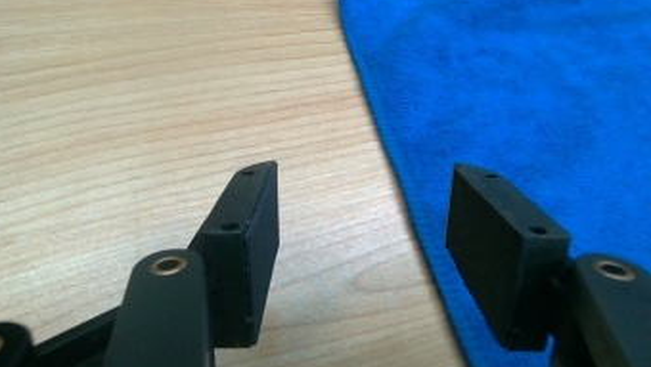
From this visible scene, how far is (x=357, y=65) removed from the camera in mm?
193

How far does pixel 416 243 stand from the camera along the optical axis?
0.491 feet

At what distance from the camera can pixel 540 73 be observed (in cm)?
20.7

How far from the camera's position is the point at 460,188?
0.096m

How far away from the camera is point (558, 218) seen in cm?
15.8

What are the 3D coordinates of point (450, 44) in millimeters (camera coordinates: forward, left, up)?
(209, -64, 70)

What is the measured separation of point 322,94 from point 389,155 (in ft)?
0.135

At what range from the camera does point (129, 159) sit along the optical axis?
14.8cm

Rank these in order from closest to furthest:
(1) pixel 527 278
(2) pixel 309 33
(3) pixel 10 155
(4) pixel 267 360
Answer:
1. (1) pixel 527 278
2. (4) pixel 267 360
3. (3) pixel 10 155
4. (2) pixel 309 33

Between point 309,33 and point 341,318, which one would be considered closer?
point 341,318

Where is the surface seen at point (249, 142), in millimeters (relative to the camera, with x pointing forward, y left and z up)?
(160, 29, 16)

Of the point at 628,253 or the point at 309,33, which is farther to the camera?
the point at 309,33

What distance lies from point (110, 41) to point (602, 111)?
0.231m

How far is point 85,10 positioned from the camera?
0.191m

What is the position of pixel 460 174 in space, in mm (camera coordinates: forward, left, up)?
(96, -31, 2)

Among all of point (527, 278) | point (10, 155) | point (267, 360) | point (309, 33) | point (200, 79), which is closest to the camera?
point (527, 278)

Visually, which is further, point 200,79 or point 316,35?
point 316,35

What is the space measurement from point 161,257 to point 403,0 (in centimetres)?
20.5

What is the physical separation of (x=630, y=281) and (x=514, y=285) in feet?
0.056

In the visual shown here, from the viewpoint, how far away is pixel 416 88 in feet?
0.616

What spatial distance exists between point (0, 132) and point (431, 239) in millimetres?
159

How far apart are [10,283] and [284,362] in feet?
0.272

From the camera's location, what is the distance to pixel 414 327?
133 mm
